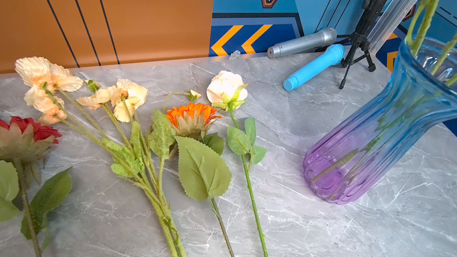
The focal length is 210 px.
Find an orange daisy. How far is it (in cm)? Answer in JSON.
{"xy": [192, 119], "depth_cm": 30.0}
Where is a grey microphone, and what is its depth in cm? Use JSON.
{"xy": [321, 38], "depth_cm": 57.8}
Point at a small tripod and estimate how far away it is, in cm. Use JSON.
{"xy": [373, 4], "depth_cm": 47.8}
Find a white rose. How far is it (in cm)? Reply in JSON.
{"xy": [225, 83], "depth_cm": 37.8}
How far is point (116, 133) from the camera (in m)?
0.337
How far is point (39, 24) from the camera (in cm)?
34.1
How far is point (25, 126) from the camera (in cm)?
24.6
